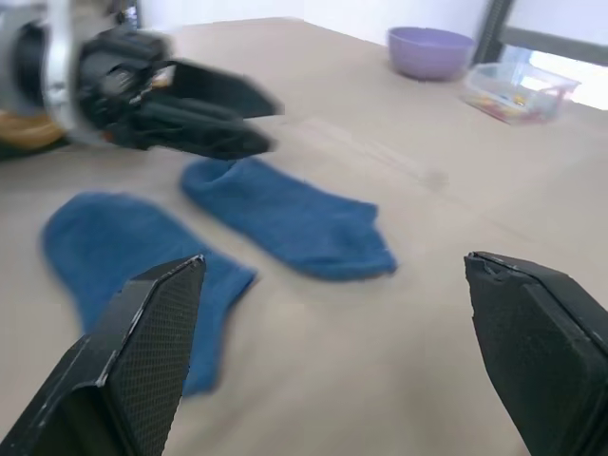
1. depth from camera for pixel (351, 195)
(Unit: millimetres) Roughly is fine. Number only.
294
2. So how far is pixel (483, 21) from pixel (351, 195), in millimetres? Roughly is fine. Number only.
696
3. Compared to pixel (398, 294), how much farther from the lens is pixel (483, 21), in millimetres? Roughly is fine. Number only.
541
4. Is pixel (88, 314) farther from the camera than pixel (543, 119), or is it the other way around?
pixel (543, 119)
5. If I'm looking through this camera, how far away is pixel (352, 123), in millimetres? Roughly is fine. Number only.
406
